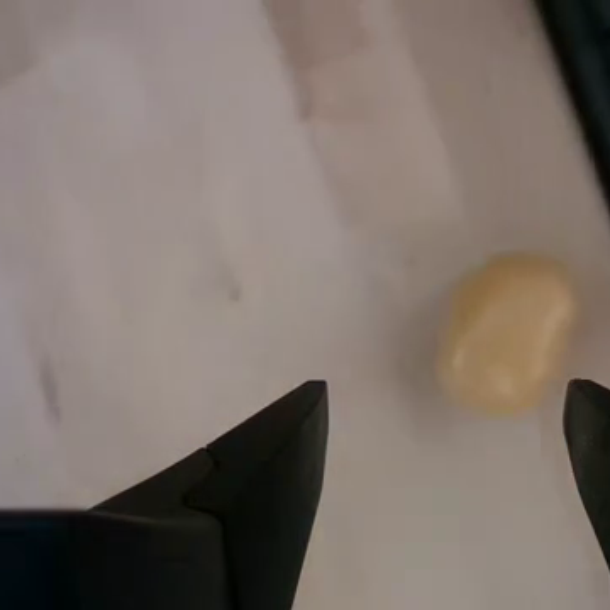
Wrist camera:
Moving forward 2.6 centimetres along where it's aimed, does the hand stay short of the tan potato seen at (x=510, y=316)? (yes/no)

Yes

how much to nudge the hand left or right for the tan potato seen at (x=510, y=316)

Right: 2.6 centimetres

